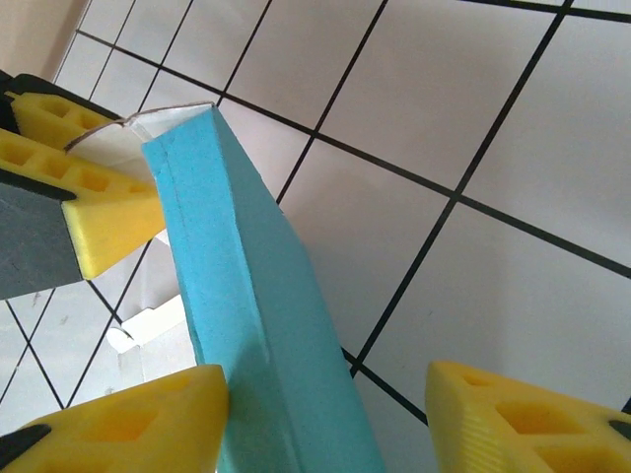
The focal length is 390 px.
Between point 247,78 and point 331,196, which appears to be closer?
point 331,196

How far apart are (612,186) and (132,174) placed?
0.193 meters

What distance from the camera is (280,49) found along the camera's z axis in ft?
0.910

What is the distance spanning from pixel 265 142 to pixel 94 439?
22.7 cm

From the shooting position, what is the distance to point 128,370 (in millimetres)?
300

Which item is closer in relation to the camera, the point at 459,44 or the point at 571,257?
the point at 571,257

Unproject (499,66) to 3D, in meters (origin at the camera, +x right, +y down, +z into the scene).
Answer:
(0.093, -0.088, 0.194)

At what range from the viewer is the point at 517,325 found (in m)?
0.170

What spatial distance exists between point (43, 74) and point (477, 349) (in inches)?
24.18

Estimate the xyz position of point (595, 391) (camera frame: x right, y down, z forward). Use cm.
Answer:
(11.0, 5.9, 15.2)

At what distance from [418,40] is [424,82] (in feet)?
0.090

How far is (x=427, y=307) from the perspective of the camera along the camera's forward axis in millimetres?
192

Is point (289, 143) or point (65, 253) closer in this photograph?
point (65, 253)

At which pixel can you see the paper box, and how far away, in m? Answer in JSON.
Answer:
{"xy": [256, 286], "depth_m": 0.099}

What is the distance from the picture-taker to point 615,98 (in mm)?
166

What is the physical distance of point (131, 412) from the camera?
0.071 metres

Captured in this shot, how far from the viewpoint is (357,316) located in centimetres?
21.0

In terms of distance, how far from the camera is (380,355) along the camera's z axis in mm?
199
